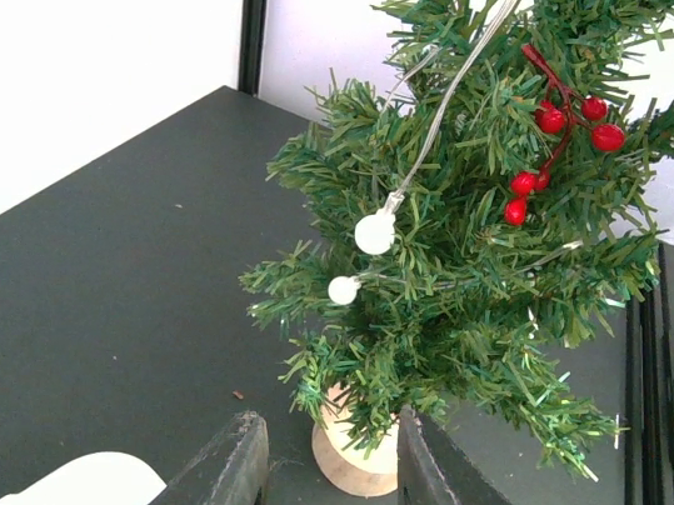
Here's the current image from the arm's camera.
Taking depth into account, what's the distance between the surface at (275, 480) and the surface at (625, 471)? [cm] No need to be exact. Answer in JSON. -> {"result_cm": 34}
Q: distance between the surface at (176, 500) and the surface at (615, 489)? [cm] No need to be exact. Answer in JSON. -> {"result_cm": 52}
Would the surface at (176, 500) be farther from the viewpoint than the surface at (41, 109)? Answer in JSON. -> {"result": false}
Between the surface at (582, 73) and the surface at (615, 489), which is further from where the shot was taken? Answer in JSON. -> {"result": "surface at (615, 489)"}
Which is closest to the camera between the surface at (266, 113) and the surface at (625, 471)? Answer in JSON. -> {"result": "surface at (625, 471)"}
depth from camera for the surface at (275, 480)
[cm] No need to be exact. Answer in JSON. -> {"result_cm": 40}
